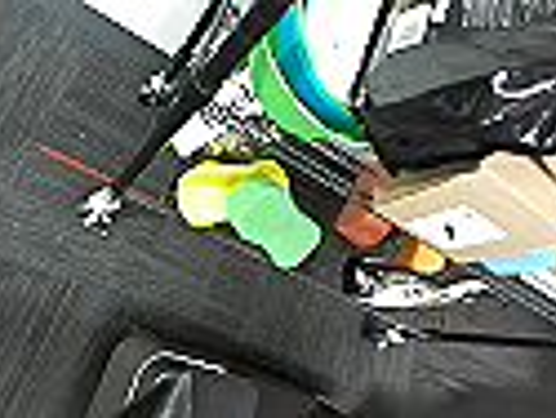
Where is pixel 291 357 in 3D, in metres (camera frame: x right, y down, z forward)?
(0.035, 0.405, 1.078)

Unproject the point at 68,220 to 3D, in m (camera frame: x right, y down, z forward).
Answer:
(-0.456, 0.024, 0.828)

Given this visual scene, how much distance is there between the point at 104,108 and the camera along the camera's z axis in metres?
0.914

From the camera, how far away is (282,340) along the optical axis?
3.519 feet

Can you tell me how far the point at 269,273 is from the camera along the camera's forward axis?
3.583 ft

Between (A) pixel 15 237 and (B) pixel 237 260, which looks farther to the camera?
(B) pixel 237 260

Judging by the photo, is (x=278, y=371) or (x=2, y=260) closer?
(x=2, y=260)

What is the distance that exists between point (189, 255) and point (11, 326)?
1.328ft

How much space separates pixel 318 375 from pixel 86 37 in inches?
41.74

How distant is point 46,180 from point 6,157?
0.088 meters

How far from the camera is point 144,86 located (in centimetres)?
91.9

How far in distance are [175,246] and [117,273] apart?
0.501 feet

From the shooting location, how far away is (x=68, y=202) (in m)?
0.834

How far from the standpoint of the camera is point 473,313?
1526 millimetres

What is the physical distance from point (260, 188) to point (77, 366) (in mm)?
532

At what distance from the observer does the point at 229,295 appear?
1.011 metres

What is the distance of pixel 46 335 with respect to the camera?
756 mm

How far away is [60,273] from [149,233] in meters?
0.214

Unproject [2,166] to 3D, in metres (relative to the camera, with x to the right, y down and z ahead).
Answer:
(-0.571, -0.088, 0.774)

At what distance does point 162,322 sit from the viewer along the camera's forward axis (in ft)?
2.953
